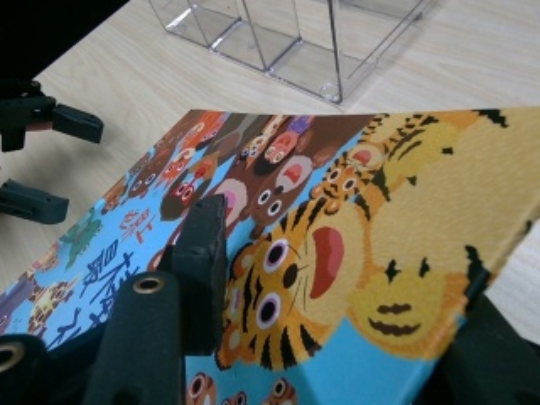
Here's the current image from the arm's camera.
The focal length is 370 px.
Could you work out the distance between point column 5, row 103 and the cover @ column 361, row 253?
I get 30.2 centimeters.
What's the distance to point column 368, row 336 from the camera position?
The camera is 6.6 centimeters from point column 368, row 336.
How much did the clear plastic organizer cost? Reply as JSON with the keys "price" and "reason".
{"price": null, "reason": "The price can't be told from the photo."}
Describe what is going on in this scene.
A black gripper is at a colorful illustrated book or board covered in cartoon animals, above a pale wood-grain table. A clear plastic container with compartments sits behind it, and another black gripper is visible at the left.
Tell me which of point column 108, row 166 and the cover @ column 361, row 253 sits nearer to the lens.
Looks like the cover @ column 361, row 253.
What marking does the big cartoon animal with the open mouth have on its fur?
Black stripes on orange
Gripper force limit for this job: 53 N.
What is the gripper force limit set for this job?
53 N
